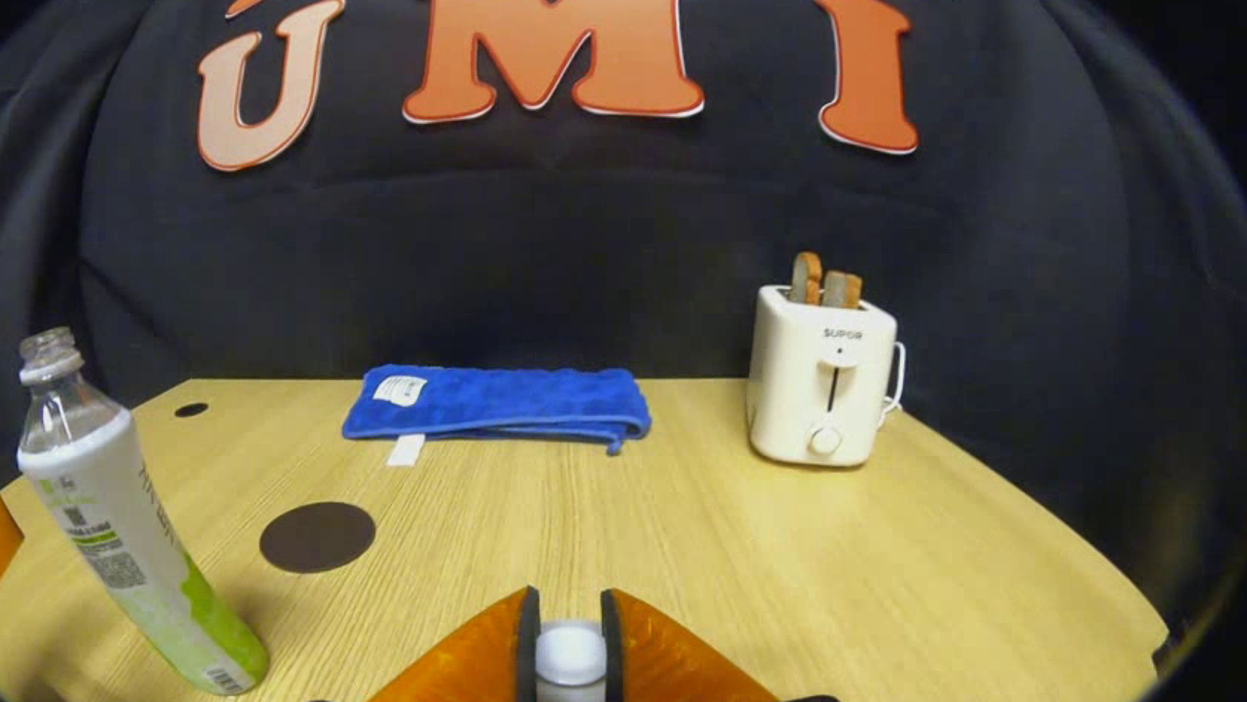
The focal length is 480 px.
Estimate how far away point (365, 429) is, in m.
0.47
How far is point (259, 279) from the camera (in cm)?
58.5
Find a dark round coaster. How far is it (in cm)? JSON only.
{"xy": [316, 538], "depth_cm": 29.6}
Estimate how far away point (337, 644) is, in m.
0.20
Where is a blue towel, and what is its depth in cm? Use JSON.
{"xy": [456, 404], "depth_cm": 50.1}
